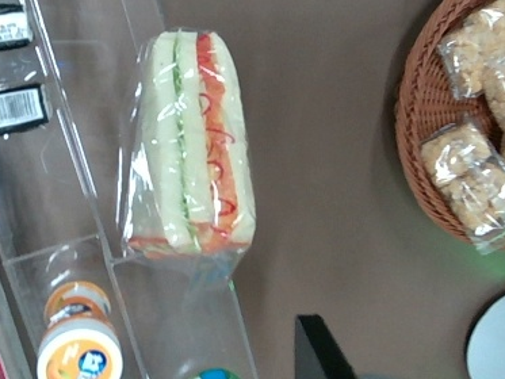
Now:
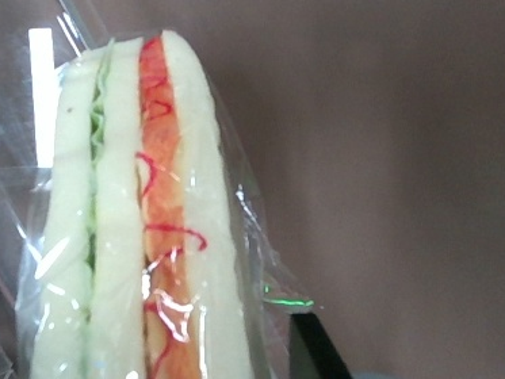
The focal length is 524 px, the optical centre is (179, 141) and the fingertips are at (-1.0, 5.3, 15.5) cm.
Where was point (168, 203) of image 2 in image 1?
[216, 120]
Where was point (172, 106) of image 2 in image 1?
[218, 73]
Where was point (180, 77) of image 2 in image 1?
[222, 60]
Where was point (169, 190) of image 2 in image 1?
[217, 114]
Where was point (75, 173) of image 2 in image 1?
[168, 96]
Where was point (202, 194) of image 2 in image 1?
[233, 117]
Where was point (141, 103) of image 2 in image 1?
[200, 68]
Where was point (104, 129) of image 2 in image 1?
[182, 78]
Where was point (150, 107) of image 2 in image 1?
[206, 71]
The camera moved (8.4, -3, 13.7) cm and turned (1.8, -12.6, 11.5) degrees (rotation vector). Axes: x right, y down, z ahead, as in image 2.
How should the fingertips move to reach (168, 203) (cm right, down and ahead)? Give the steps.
In image 1: (216, 120)
Lens distortion: small
Corrected for the turn = (216, 120) rotated by (-1.8, 12.6, -11.5) degrees = (331, 117)
Shift in x = 331 - 168 = 163 px
Pixels from centre = 331 - 179 = 152 px
Depth = (focal length · move right - pixels from centre · move ahead) / shift = (524 · 8.4 - 152 · 13.7) / 163 = (4401.6 - 2082.4) / 163 = 2319.2 / 163 = 14.2 cm
Right of the camera = (x - centre x) · depth / focal length = (168 - 179) · 14.2 / 524 = -0.3 cm
Down from the camera = (y - centre y) · depth / focal length = (203 - 141) · 14.2 / 524 = 1.7 cm
From the fingertips = (right, down, depth) - fingertips = (-0.3, 1.7, 14.2) - (-1.0, 5.3, 15.5) = (0.7, -3.6, -1.3) cm
Would closing now pinch that exact spot? no
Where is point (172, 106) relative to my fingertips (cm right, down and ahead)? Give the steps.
In image 1: (218, 73)
Lens distortion: small
Corrected for the turn = (218, 73) rotated by (-1.8, 12.6, -11.5) degrees = (323, 69)
Shift in x = 323 - 172 = 151 px
Pixels from centre = 323 - 179 = 144 px
Depth = (focal length · move right - pixels from centre · move ahead) / shift = (524 · 8.4 - 144 · 13.7) / 151 = (4401.6 - 1972.8) / 151 = 2428.8 / 151 = 16.1 cm
Right of the camera = (x - centre x) · depth / focal length = (172 - 179) · 16.1 / 524 = -0.2 cm
Down from the camera = (y - centre y) · depth / focal length = (106 - 141) · 16.1 / 524 = -1.1 cm
From the fingertips = (right, down, depth) - fingertips = (-0.2, -1.1, 16.1) - (-1.0, 5.3, 15.5) = (0.8, -6.4, 0.6) cm
Would closing now pinch that exact spot? no
